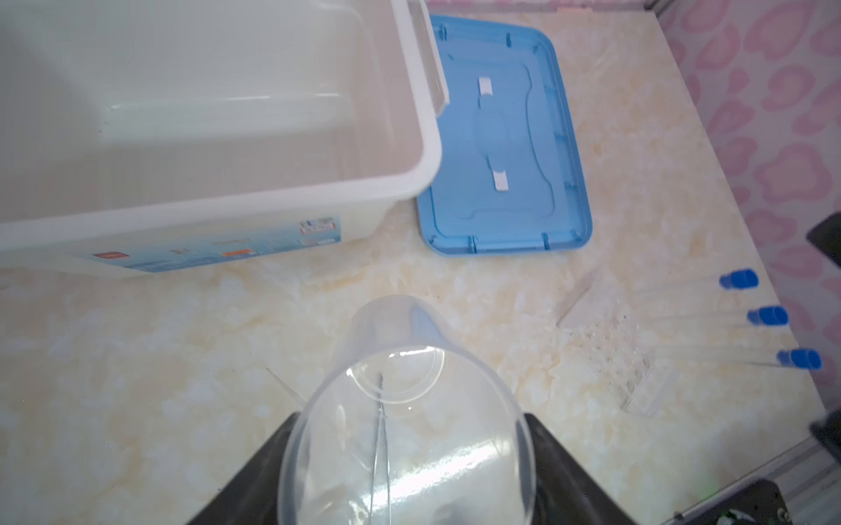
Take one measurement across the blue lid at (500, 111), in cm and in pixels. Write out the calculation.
Physical size ≈ 33.8 cm
Endpoints: (497, 24), (506, 253)
Size in the image = √((506 − 497)² + (253 − 24)²) = 229 px
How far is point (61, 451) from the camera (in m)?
0.259
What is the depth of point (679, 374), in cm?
40.1
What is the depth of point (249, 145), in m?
0.344
